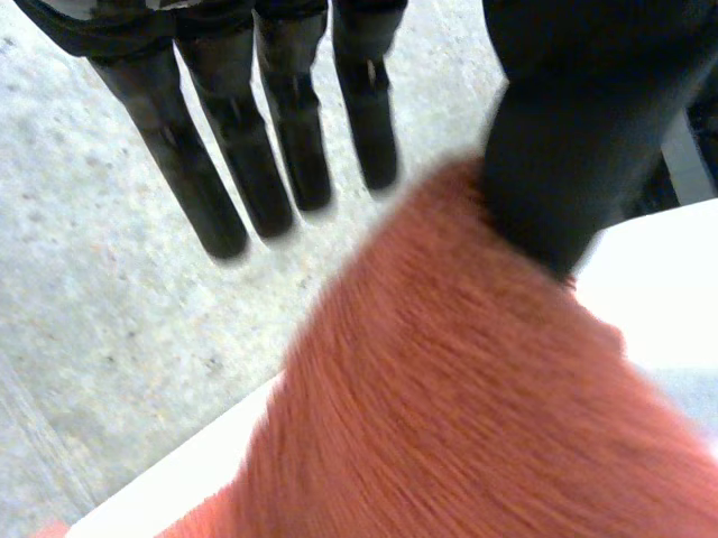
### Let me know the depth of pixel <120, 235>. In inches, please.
Estimated at 23.9 inches.

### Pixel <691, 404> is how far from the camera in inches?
Depth: 9.7 inches.

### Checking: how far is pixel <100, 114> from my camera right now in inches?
It's 24.2 inches away.

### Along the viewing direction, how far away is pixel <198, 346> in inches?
Roughly 25.4 inches from the viewpoint.

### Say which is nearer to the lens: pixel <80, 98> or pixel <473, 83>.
Pixel <80, 98> sits closer.

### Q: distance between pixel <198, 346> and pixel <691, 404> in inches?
Around 23.0 inches.

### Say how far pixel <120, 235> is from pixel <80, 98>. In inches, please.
I get 7.8 inches.

